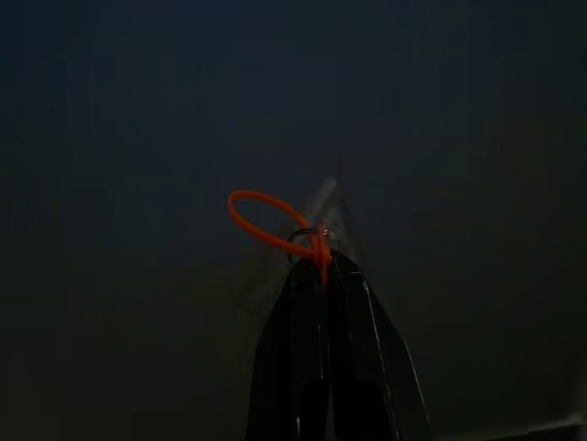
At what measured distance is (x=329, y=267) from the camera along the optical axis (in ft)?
0.308

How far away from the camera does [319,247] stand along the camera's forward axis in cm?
10.0

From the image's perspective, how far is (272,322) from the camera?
0.085 m

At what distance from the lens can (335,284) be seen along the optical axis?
8.9 centimetres

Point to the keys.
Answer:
(328, 231)

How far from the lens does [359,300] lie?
3.25 inches

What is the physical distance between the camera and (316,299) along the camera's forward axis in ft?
0.280

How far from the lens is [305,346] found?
2.94 inches

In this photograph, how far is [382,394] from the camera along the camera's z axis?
65 millimetres
